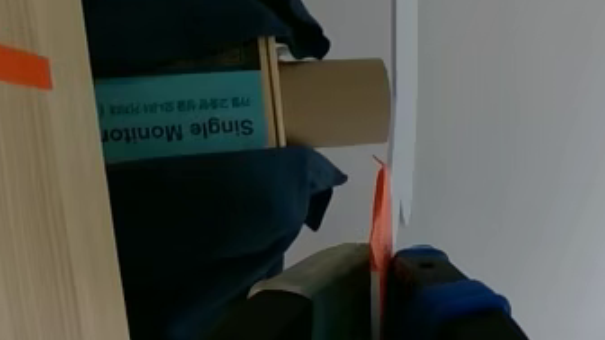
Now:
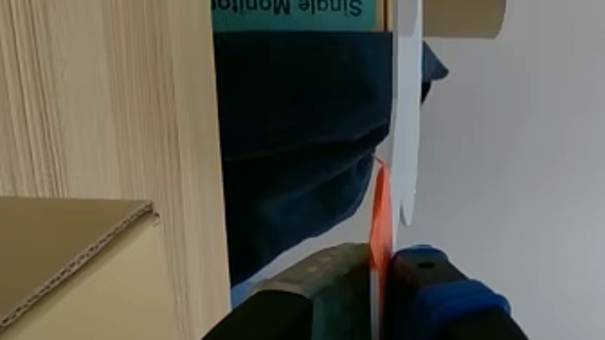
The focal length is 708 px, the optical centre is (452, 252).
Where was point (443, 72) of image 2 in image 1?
[343, 178]
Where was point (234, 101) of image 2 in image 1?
[133, 227]
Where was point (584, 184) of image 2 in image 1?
[502, 266]
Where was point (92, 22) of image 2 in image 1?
out of view
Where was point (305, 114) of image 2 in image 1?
[205, 232]
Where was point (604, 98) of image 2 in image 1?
[509, 182]
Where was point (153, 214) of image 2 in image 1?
out of view
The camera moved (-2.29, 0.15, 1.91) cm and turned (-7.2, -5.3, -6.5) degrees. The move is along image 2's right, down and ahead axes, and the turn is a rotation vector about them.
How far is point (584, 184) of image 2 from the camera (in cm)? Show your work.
In image 1: (502, 266)
Lens distortion: small
With the camera's turn undone = (502, 266) rotated by (7.2, 5.3, 6.5) degrees = (572, 186)
Disparity in x = 572 - 584 = -12 px
Pixels from centre = 572 - 452 = 120 px
Depth = (focal length * move right - pixels from centre * move ahead) / disparity = (708 * (-2.29) - 120 * 1.91) / (-12) = (-1621.32 - 229.2) / (-12) = -1850.52 / (-12) = 154.2 cm
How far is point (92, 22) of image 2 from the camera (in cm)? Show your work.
In image 1: out of view, so can't triangulate
Depth by eye ≈ 32.6 cm
